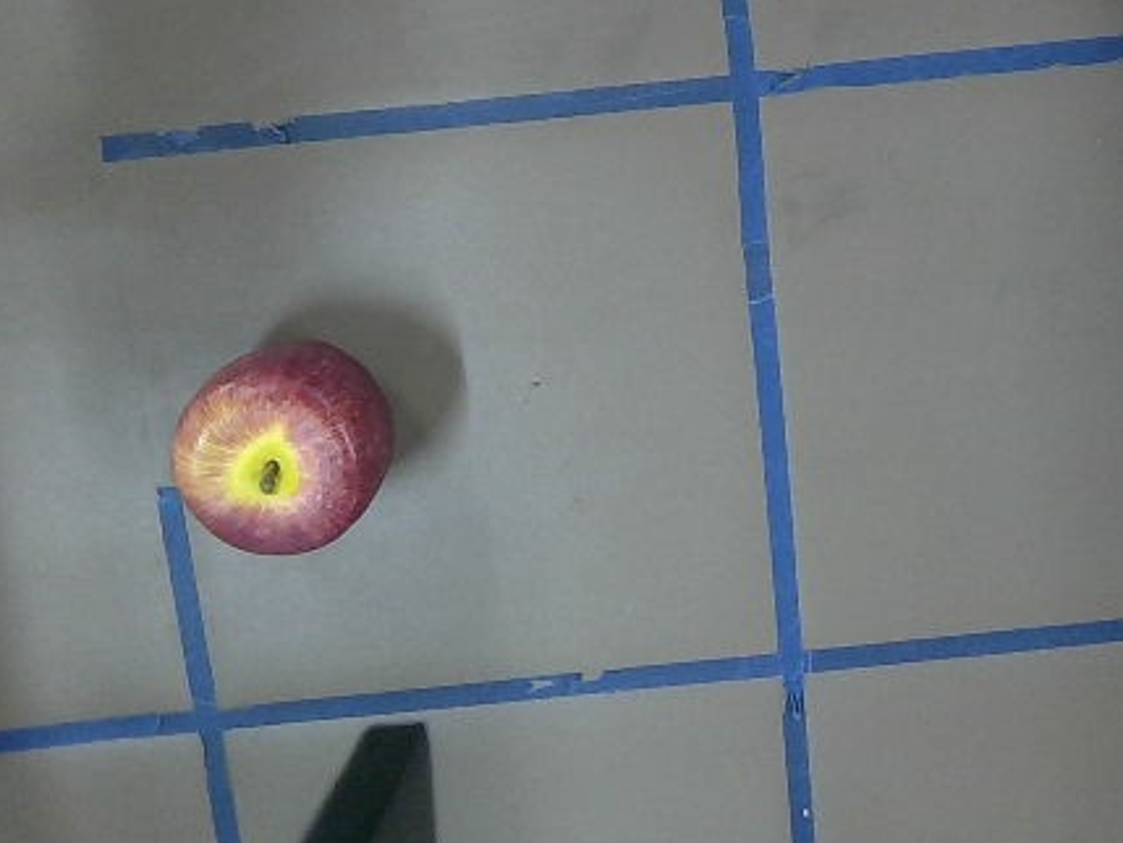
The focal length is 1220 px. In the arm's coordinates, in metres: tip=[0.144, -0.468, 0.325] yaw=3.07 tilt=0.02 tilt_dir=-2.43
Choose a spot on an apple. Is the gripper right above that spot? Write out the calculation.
Apple: pixel (284, 438)
Where the gripper would land: (722, 373)
Offset right in the picture ~ -0.156 m
Offset up in the picture ~ -0.010 m
Picture right, in the arm's axes = (cos(yaw), sin(yaw)) = (cos(3.07), sin(3.07)) = (-0.997, 0.072)
Picture up, in the arm's axes = (-sin(yaw), cos(yaw)) = (-0.072, -0.997)
Move = offset right * picture right + offset up * picture up = -0.156 * (-0.997, 0.072) + (-0.010) * (-0.072, -0.997) = (0.156, -0.001) m
New position = tip + move = (0.144, -0.468) + (0.156, -0.001) = (0.300, -0.469) m
Distance to move = sqrt(0.156**2 + (-0.001)**2) = 0.156 m
Lined up (within 0.02 m)? 0.156 >= 0.02, so no
